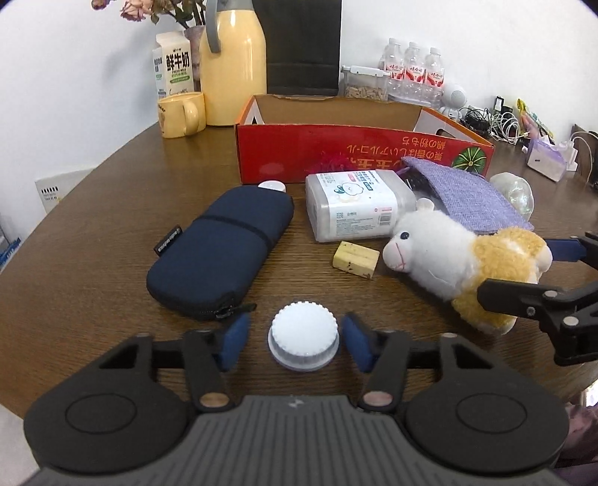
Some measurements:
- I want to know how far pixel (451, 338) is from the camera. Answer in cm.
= 8.6
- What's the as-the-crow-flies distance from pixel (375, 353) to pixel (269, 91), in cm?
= 65.3
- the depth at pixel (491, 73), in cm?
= 59.3
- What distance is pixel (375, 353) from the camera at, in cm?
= 9.3
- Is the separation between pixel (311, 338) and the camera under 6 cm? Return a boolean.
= false
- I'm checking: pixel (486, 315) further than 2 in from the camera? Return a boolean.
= true
